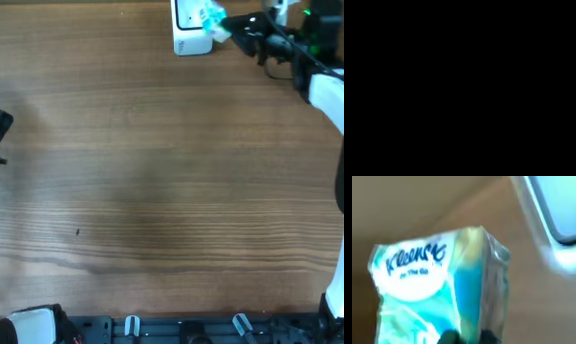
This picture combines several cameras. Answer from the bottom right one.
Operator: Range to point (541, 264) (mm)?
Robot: Maybe 328 millimetres.
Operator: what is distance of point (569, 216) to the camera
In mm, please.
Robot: The camera is 190 millimetres from point (569, 216).
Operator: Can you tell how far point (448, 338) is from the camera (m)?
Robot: Its depth is about 0.086 metres.
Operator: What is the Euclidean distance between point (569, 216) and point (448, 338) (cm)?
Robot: That's roughly 13.4 centimetres.
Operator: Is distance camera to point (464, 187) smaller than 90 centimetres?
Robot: yes
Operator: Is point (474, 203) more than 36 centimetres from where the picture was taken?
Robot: yes
